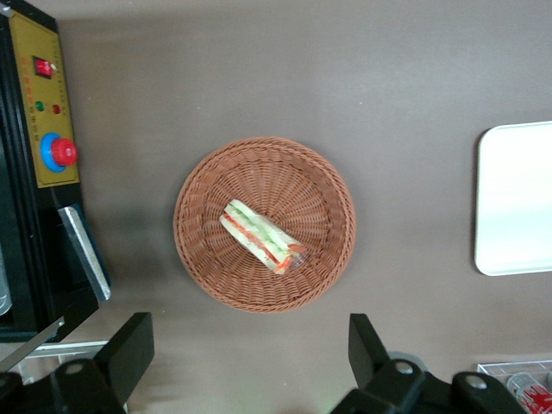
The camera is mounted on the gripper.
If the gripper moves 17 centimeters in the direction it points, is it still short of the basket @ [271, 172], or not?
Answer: Yes.
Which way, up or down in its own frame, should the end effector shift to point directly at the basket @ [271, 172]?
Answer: Up.
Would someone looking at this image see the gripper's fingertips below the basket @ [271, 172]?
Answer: Yes.
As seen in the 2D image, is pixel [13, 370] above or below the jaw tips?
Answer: Below.
